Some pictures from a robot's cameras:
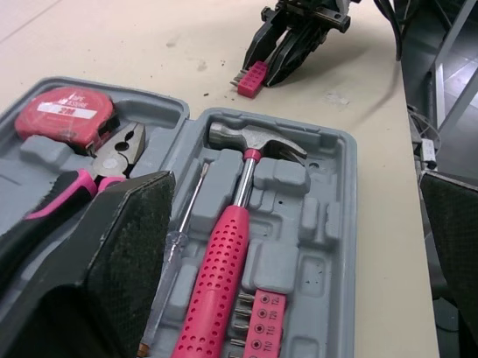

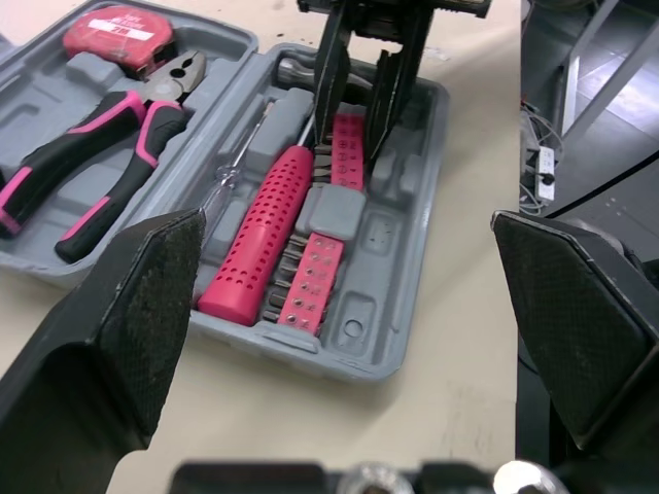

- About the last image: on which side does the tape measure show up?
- Left
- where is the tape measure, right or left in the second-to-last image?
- Left
